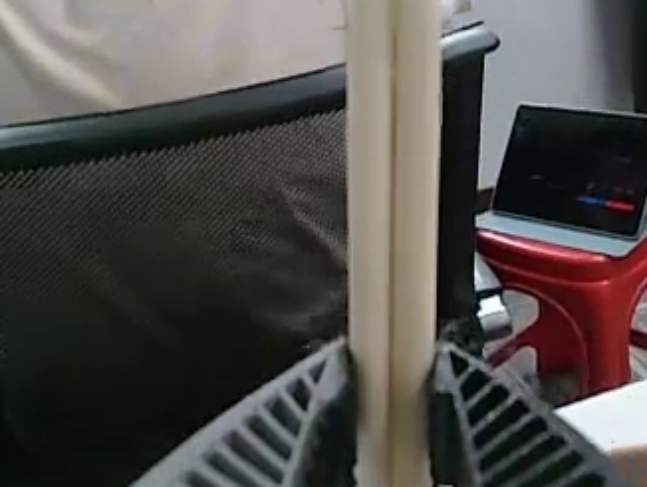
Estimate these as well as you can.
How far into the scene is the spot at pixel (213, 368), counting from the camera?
767 millimeters
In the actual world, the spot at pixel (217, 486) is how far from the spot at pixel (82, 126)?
542 millimeters
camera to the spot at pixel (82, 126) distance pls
614 millimeters
